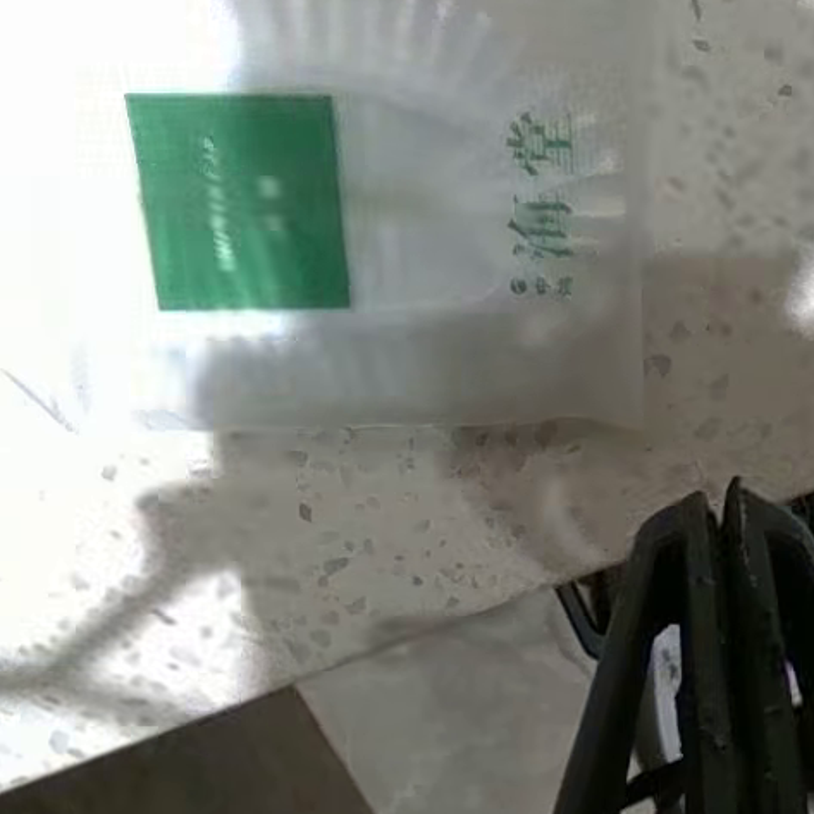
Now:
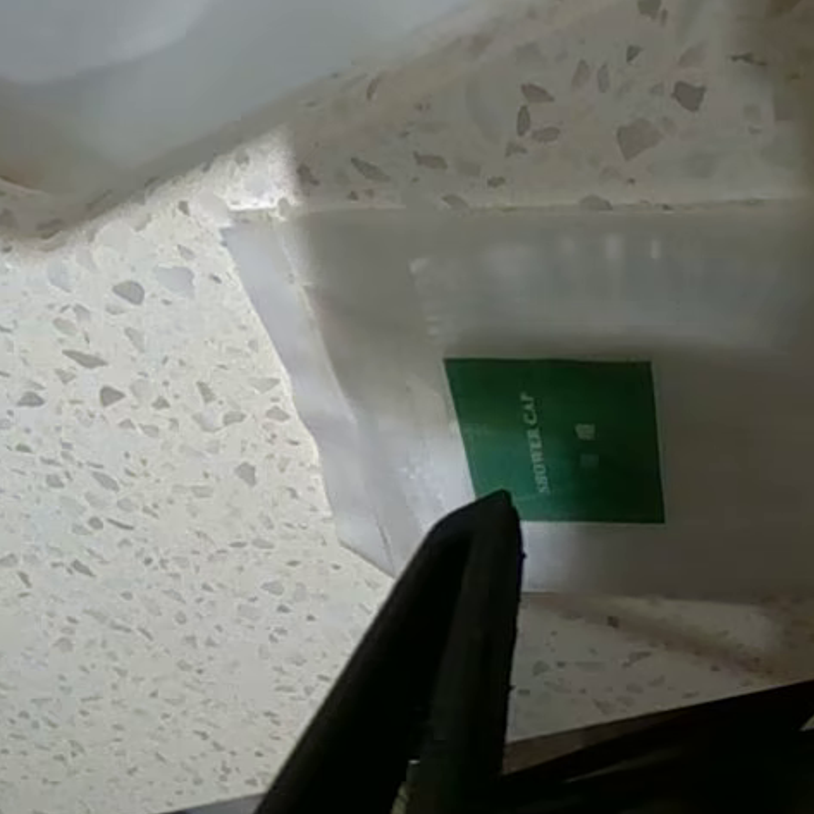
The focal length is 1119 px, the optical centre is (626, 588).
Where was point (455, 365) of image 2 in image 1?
[135, 103]
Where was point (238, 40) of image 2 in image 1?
out of view
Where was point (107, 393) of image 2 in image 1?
out of view
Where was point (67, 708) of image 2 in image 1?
out of view
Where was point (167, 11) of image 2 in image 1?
out of view
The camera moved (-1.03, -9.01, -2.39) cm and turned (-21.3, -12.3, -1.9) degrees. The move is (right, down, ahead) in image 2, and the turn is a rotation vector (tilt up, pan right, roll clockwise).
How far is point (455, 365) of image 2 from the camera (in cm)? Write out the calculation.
In image 1: (135, 103)
Lens distortion: small
Without the rotation = (135, 103) rotated by (21.3, 12.3, 1.9) degrees = (336, -467)
Shift in y = -467 - 365 = -832 px
Pixels from centre = -467 - 588 = -1055 px
Depth = (focal length * move down - pixels from centre * move ahead) / shift = (1119 * (-9.01) - (-1055) * (-2.39)) / (-832) = (-10082.19 - 2521.45) / (-832) = -12603.64 / (-832) = 15.1 cm
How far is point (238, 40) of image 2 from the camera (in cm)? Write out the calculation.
In image 1: out of view, so can't triangulate
Depth by eye: about 13.3 cm
